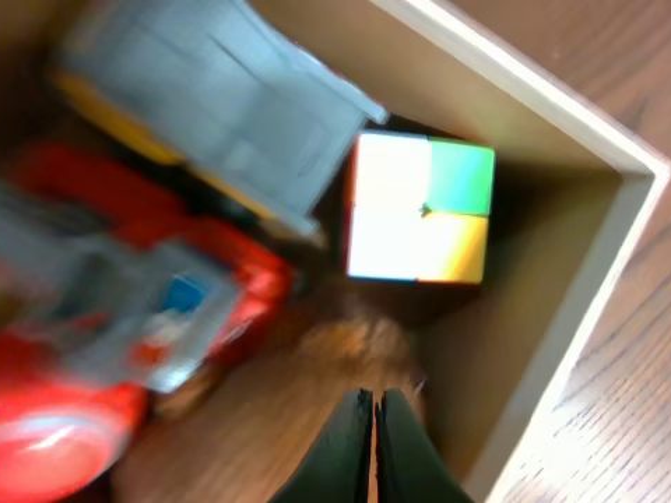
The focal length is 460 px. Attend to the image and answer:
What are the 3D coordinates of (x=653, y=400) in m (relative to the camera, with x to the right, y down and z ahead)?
(0.173, 0.081, 0.232)

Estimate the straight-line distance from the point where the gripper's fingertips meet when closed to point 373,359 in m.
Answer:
0.047

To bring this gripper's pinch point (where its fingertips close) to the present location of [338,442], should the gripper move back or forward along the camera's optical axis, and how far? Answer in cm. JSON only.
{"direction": "back", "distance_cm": 2.6}

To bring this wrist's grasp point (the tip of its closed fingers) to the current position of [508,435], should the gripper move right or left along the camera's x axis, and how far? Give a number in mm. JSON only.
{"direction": "right", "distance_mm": 39}

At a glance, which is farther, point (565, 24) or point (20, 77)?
point (565, 24)

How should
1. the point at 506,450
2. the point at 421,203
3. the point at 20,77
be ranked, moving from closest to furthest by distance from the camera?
the point at 506,450
the point at 421,203
the point at 20,77

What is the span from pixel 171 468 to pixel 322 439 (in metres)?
0.084

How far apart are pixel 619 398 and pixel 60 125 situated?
0.967 ft

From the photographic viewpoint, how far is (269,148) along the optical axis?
13.5 cm

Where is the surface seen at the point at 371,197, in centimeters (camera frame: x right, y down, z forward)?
(1.2, -1.8, 15.3)

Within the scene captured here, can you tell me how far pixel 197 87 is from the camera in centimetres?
13.2

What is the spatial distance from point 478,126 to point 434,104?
16 mm

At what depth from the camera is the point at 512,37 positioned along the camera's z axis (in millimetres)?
212

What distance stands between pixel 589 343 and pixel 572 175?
12.5cm

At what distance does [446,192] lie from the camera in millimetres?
155

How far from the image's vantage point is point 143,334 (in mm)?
126

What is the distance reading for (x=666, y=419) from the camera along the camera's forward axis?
0.234m

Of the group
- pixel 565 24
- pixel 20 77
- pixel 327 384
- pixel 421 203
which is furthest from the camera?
pixel 565 24

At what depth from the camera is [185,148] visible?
133mm

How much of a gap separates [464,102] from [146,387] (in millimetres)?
132

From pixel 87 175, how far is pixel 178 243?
39 millimetres

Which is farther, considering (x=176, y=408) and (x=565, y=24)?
(x=565, y=24)

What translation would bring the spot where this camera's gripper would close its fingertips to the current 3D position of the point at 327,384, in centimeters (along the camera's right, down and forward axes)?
(-0.8, 0.5, 3.8)

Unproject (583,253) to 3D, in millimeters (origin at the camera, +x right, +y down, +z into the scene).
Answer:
(69, 1, 121)

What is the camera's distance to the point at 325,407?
0.129 m

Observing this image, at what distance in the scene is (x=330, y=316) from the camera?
0.489ft

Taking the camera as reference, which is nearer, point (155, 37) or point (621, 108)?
point (155, 37)
